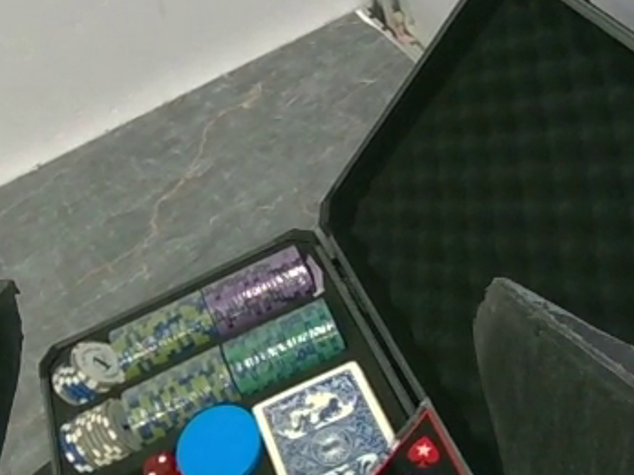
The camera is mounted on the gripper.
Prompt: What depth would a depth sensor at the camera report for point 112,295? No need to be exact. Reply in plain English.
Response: The depth at point 112,295 is 25 inches.

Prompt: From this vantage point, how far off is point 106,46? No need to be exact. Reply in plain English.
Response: In camera coordinates, point 106,46 has a depth of 30 inches.

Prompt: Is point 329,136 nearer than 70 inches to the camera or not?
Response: Yep.

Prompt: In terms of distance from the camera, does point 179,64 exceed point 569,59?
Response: Yep.

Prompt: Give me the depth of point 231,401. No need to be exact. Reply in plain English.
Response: In camera coordinates, point 231,401 has a depth of 18 inches.

